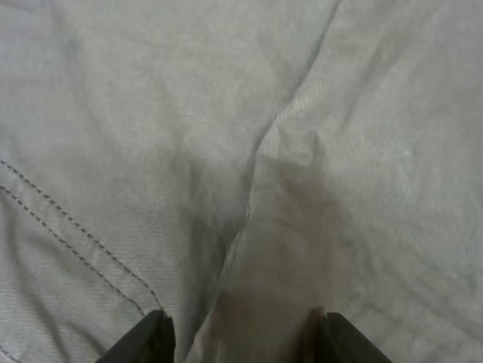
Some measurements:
[INFO] gripper aim correction toward the grey cloth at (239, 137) (cm; positive means left and down): +0.2, -2.2
[INFO] end effector to the grey cloth axial (cm): 7.3
